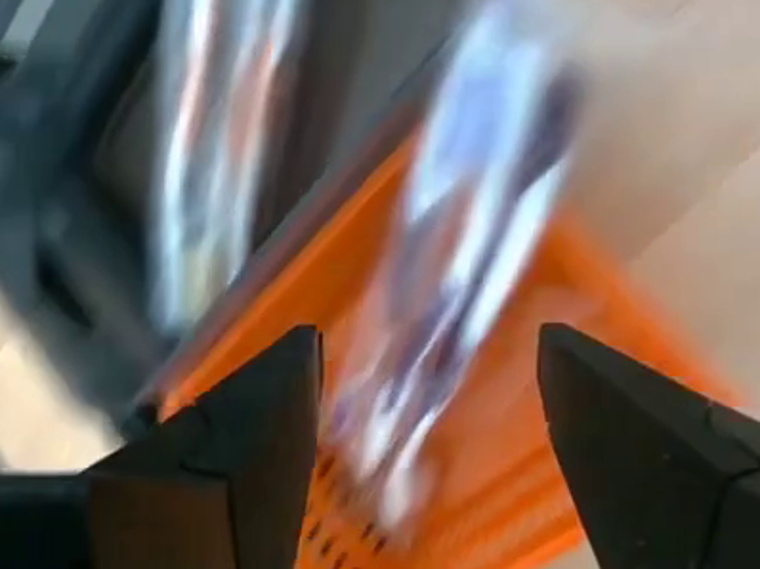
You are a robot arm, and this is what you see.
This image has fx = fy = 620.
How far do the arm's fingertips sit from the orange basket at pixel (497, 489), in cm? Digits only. 14.4
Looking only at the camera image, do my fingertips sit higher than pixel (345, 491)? yes
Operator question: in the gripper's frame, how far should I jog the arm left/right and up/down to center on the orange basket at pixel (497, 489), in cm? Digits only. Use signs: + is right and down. [3.7, 11.0]
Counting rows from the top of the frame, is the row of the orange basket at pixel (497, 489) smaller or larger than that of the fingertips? larger
